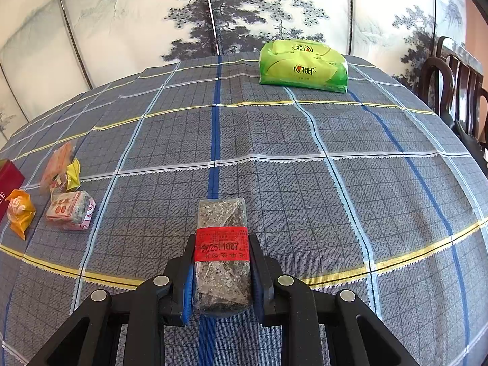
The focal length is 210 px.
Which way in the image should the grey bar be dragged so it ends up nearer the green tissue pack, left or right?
right
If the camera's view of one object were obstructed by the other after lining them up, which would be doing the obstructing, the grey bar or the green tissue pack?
the grey bar
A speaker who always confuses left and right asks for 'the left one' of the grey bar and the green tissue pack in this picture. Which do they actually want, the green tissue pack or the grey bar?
the green tissue pack
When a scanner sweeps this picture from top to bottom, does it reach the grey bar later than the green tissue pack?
yes
